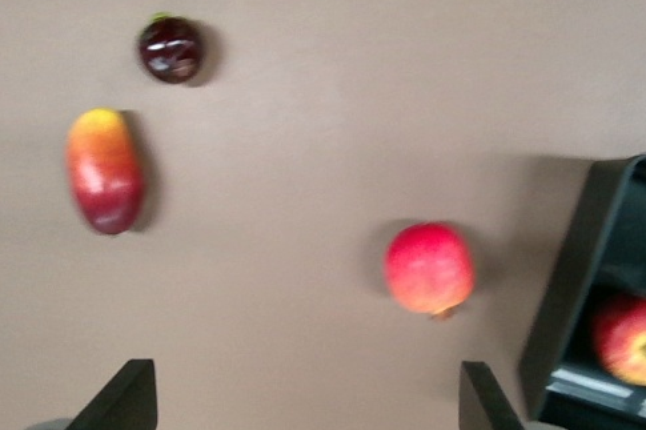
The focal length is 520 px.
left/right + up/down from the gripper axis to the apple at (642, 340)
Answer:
251 mm right / 76 mm down
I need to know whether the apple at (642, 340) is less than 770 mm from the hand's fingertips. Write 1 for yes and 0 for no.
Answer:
1
